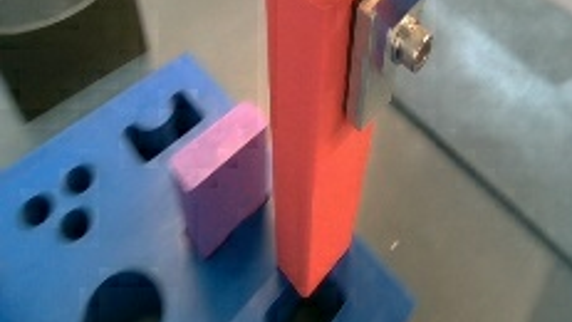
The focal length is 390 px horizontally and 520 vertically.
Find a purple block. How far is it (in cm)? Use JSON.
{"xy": [221, 177], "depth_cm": 20.4}
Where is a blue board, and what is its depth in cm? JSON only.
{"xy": [92, 241], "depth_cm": 22.8}
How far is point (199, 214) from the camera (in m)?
0.204
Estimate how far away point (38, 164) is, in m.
0.251
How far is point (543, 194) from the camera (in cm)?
31.4
